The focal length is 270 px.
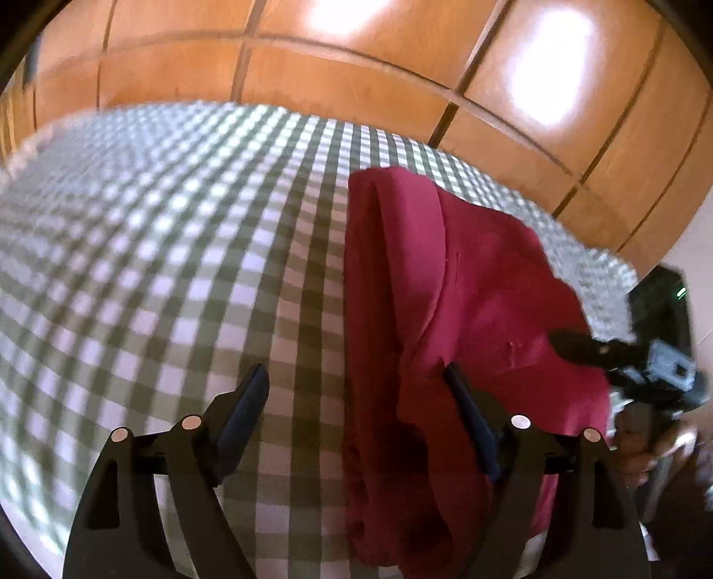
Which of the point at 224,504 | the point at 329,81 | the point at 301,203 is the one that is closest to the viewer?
the point at 224,504

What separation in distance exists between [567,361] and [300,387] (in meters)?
0.157

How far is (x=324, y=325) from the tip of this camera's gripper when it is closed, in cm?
5.0

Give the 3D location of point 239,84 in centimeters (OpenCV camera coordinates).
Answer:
(-20.8, -38.9, 35.0)

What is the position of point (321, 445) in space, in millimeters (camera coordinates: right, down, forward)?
(-17, 74, 127)

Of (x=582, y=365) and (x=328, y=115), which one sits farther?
(x=328, y=115)

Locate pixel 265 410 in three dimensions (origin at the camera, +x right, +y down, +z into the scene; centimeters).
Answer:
(-4.6, 5.6, 12.8)

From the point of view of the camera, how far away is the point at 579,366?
0.393ft

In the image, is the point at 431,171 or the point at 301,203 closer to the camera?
the point at 301,203

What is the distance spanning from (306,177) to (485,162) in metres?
0.401

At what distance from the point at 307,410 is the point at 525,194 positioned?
63.7 centimetres

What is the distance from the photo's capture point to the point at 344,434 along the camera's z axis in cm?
13.4

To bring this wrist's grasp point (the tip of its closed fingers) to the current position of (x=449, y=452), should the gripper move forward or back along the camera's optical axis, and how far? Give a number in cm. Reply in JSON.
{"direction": "back", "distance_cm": 4.7}

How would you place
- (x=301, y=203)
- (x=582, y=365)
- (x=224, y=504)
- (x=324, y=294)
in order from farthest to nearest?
1. (x=301, y=203)
2. (x=324, y=294)
3. (x=582, y=365)
4. (x=224, y=504)

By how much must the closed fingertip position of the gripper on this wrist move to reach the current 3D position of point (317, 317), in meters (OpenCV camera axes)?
(-0.023, -0.024, 0.044)

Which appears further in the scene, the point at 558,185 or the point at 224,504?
the point at 558,185

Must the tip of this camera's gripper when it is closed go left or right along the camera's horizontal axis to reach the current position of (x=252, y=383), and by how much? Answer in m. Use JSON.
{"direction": "left", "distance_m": 0.038}

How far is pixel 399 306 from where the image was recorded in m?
0.127

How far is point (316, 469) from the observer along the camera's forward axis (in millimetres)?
118

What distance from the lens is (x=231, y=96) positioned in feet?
1.201

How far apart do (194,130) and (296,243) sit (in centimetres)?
25.3

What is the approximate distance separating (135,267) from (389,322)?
6.77 inches

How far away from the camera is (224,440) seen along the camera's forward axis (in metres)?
0.066

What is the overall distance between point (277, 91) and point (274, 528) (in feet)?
1.839

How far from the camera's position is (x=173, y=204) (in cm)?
18.8

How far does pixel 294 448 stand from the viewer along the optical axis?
12.2 centimetres

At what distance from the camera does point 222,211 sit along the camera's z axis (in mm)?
201
